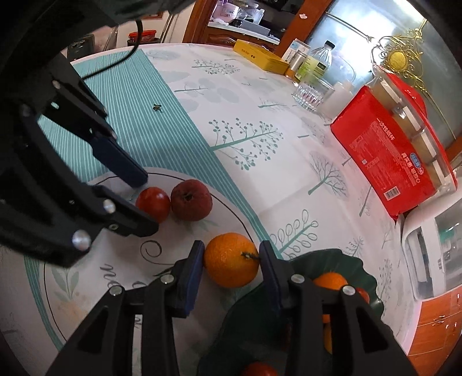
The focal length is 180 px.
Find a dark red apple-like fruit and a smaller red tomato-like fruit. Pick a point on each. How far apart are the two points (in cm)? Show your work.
Dark red apple-like fruit: pixel (190, 199), depth ~ 12.4 cm
Smaller red tomato-like fruit: pixel (153, 200), depth ~ 11.8 cm
Difference across the image ~ 2.7 cm
Depth difference = 12.4 - 11.8 = 0.6 cm
Distance = sqrt(difference across the image**2 + depth difference**2) = sqrt(2.7**2 + 0.6**2) = 2.8 cm
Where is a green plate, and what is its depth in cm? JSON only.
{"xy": [252, 333], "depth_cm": 10.2}
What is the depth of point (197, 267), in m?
0.094
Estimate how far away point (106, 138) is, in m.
0.092
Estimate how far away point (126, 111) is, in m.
0.173
